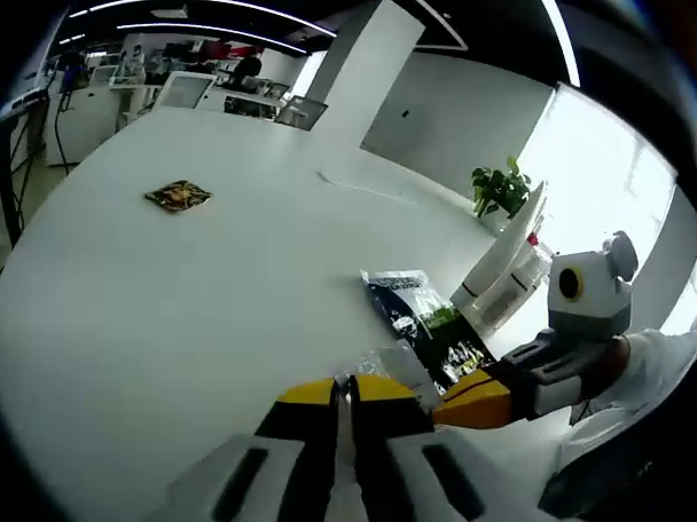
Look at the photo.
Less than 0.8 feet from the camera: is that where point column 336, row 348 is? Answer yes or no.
Yes
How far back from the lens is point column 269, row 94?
Point column 269, row 94 is at a depth of 8.8 feet.
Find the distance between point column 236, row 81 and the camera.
By my estimate, point column 236, row 81 is 8.0 feet from the camera.
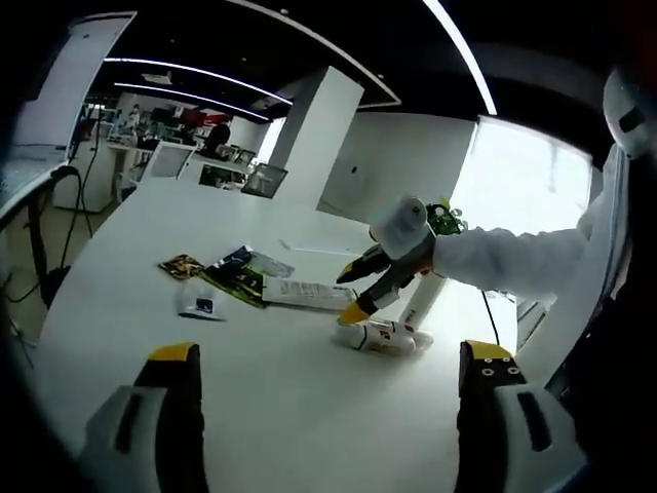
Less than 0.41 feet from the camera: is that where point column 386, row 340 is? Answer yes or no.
No
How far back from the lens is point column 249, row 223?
Point column 249, row 223 is at a depth of 1.9 feet.
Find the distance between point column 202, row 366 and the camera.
By my estimate, point column 202, row 366 is 0.5 feet from the camera.
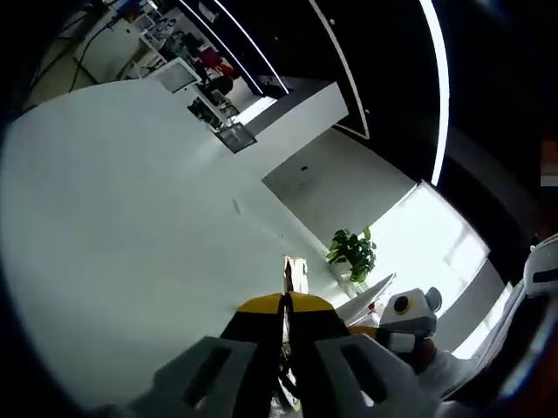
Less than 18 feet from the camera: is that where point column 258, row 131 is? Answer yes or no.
Yes
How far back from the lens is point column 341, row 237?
Point column 341, row 237 is at a depth of 3.7 feet.
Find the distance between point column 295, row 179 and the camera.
By my estimate, point column 295, row 179 is 11.5 feet from the camera.
